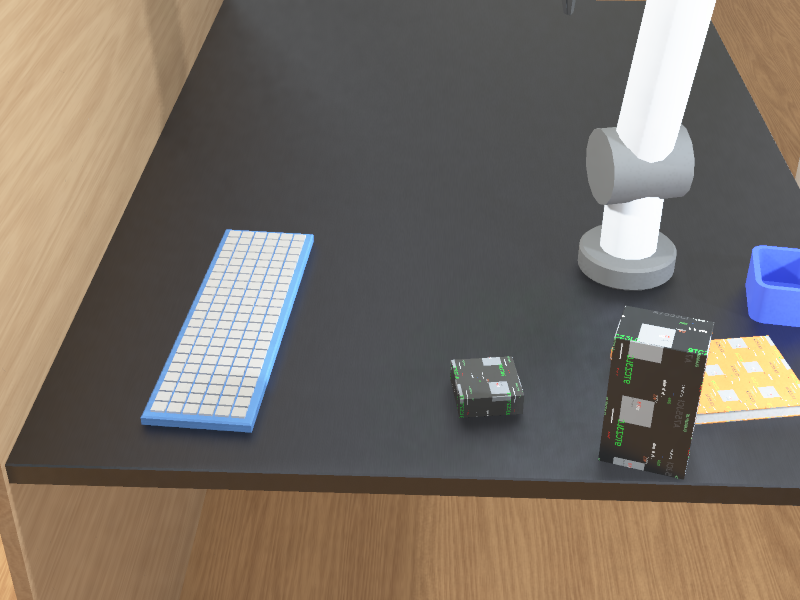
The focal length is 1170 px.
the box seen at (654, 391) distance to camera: 1.24 metres
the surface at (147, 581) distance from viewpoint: 1.99 metres
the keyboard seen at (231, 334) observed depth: 1.48 metres
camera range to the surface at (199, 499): 2.43 metres
